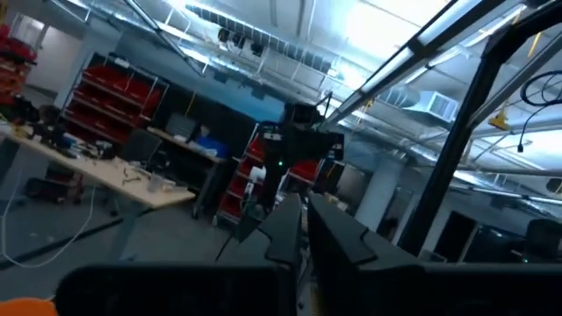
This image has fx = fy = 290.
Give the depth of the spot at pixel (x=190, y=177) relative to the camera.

Approximately 4.500 m

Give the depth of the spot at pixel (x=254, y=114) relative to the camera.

Approximately 4.855 m

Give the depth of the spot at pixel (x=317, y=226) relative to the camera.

Approximately 0.090 m

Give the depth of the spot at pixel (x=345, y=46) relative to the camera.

Approximately 3.463 m

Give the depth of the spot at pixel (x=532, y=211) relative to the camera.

Approximately 4.793 m

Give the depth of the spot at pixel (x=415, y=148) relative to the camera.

Approximately 5.091 m

